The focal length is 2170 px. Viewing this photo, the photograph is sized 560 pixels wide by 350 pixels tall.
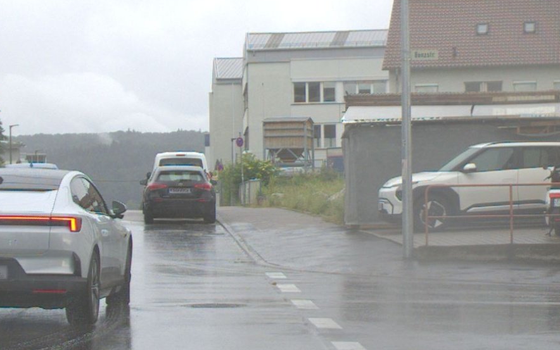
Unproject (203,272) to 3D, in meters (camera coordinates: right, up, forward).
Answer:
(-1.89, -2.40, 53.75)

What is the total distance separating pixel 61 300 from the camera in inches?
799

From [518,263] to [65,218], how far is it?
1271 cm

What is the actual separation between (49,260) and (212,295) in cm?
3362

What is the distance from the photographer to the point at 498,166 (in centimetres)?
3880

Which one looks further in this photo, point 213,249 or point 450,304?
point 213,249

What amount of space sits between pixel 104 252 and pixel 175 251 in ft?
108

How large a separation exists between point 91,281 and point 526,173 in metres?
19.5

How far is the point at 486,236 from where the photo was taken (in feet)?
119

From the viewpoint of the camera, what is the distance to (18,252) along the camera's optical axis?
20.2 metres

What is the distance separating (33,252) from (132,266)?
2640mm

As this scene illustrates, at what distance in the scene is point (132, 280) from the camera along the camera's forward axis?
894 inches

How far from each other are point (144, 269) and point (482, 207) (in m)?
15.9

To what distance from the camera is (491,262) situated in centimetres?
3198

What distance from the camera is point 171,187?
2121 inches

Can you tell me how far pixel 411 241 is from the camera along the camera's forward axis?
3629 cm

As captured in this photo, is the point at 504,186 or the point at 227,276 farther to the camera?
the point at 227,276

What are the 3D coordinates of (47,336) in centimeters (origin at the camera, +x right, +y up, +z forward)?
(-216, -149, 2017)

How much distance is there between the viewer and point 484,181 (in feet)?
128

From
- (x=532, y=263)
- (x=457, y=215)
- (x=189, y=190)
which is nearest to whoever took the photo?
(x=532, y=263)

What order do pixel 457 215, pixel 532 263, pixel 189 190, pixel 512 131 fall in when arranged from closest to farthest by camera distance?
pixel 532 263
pixel 457 215
pixel 512 131
pixel 189 190

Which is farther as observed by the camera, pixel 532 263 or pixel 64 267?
pixel 532 263

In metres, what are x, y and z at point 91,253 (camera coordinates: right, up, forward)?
(-1.79, -0.74, 20.54)
